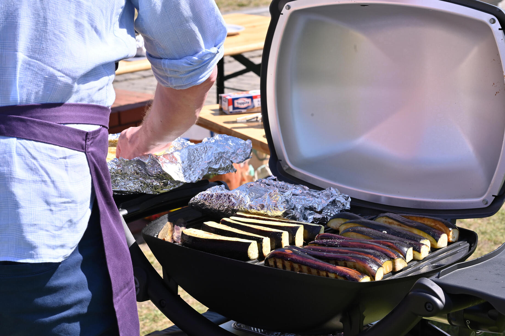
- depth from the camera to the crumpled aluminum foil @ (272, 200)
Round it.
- ~5 feet
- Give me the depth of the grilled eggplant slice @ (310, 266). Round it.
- ~4 feet
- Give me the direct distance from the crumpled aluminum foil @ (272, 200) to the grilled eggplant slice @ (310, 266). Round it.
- ~1 foot
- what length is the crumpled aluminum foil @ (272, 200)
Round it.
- ~1 foot
